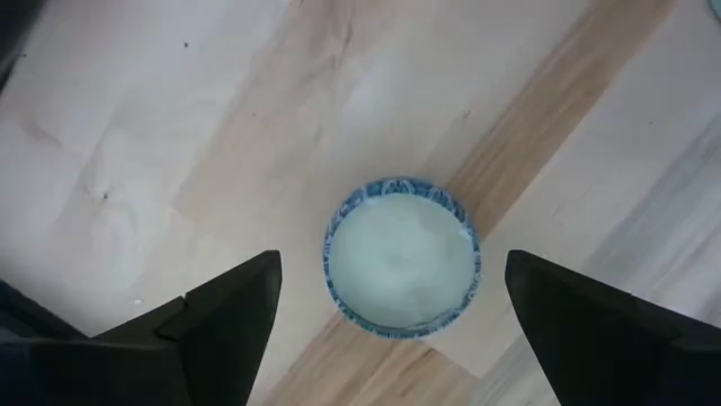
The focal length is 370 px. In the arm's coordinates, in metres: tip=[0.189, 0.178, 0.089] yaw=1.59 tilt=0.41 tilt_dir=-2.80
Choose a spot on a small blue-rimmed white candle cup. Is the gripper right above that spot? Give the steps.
Small blue-rimmed white candle cup: pixel (401, 258)
Spot straight below the gripper: (402, 259)
Error right in the image ≈ -0.001 m
Error up in the image ≈ 0.000 m
Image right, in the arm's axes = (cos(yaw), sin(yaw)) = (cos(1.59), sin(1.59)) = (-0.019, 1.000)
Image up, in the arm's axes = (-sin(yaw), cos(yaw)) = (-1.000, -0.019)
Move = error right * image right + error up * image up = -0.001 * (-0.019, 1.000) + 0.000 * (-1.000, -0.019) = (0.000, -0.001) m
Target = tip + move = (0.189, 0.178) + (0.000, -0.001) = (0.189, 0.177) m
Distance to move = sqrt(0.000^2 + (-0.001)^2) = 0.001 m
Lined up (within 0.02 m)? 0.001 < 0.02, so yes
